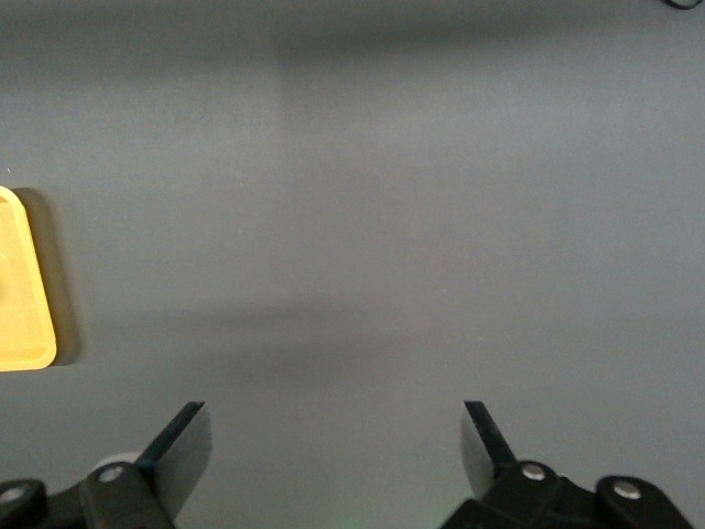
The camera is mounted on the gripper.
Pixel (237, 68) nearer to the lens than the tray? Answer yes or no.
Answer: Yes
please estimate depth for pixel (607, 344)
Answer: Around 58.6 cm
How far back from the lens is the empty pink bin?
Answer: No empty pink bin in this image
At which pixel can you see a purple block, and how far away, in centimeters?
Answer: Not in view
